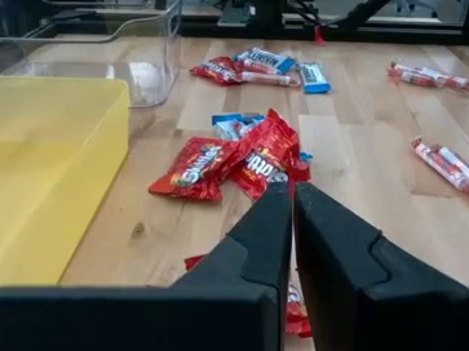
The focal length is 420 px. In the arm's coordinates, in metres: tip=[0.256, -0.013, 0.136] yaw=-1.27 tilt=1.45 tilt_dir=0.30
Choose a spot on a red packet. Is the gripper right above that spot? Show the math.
Red packet: at (206, 160)
Where the gripper would land: below the picture
Offset right in the picture ≈ -0.049 m
Offset up in the picture ≈ 0.220 m
Picture right, in the arm's axes = (cos(yaw), sin(yaw)) = (cos(-1.27), sin(-1.27)) = (0.296, -0.955)
Picture up, in the arm's axes = (-sin(yaw), cos(yaw)) = (0.955, 0.296)
Move = offset right × picture right + offset up × picture up = -0.049 × (0.296, -0.955) + 0.220 × (0.955, 0.296) = (0.196, 0.112) m
New position = tip + move = (0.256, -0.013) + (0.196, 0.112) = (0.452, 0.099) m
Length of the move = √(0.196² + 0.112²) = 0.226 m
Lined up (within 0.02 m)? 0.226 ≥ 0.02, so no
